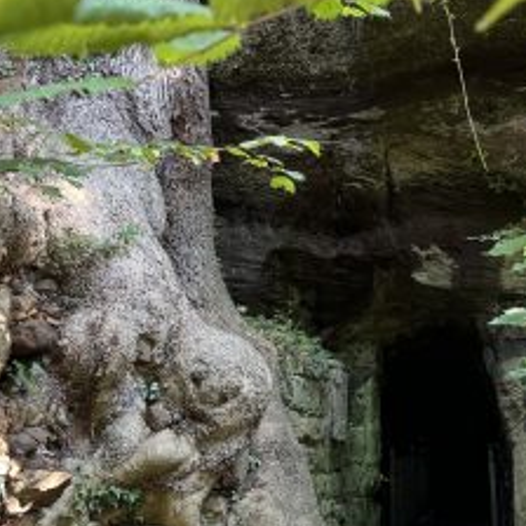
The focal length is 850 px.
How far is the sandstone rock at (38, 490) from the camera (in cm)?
264.3
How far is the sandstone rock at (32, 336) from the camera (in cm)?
287.3
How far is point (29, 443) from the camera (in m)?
2.750
